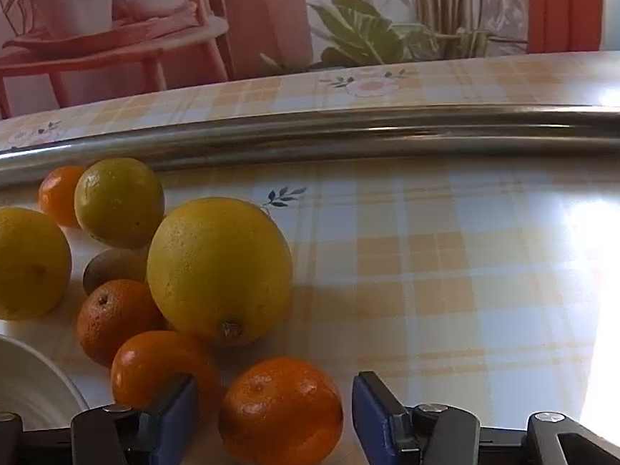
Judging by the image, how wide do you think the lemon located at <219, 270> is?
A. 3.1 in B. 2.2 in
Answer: B
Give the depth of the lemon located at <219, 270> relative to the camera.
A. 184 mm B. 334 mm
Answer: A
